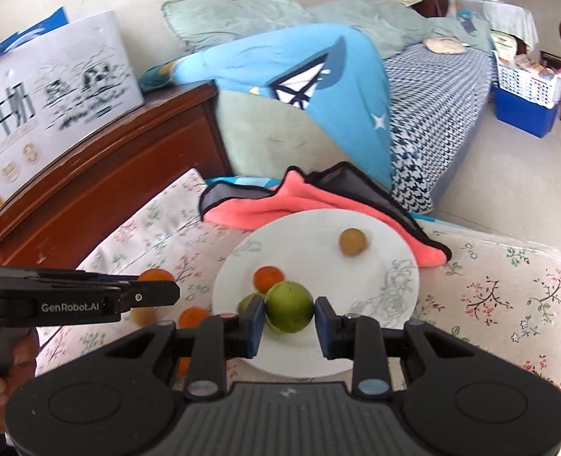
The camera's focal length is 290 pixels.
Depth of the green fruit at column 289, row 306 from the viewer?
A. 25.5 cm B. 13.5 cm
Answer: B
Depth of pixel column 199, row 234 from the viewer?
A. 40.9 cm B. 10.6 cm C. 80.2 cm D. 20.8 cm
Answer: A
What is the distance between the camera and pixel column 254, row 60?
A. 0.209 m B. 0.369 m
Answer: B
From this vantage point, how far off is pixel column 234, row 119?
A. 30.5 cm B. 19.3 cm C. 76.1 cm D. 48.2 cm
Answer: D
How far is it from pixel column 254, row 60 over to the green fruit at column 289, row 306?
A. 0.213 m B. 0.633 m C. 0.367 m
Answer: C
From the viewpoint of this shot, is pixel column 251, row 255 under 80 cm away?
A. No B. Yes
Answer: B
